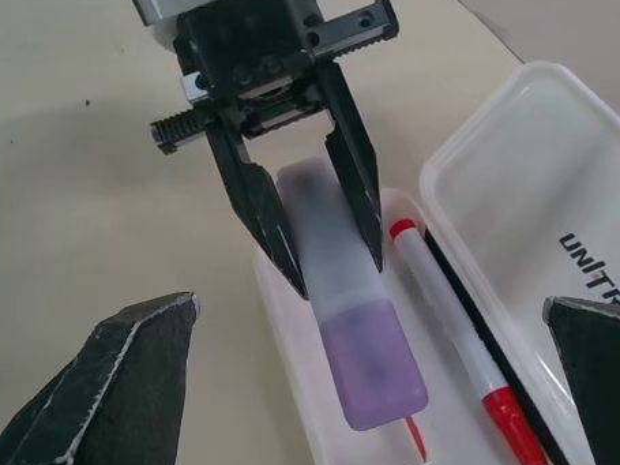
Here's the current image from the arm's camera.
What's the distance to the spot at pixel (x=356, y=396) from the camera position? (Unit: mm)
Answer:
170
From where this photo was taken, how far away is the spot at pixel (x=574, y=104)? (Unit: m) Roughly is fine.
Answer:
0.22
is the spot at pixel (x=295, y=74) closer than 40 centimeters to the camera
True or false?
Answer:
True.
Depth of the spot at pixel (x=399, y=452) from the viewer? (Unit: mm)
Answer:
205
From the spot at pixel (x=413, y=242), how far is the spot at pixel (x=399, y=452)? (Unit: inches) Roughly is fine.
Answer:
4
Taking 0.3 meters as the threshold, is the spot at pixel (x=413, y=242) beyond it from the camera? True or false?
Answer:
False.
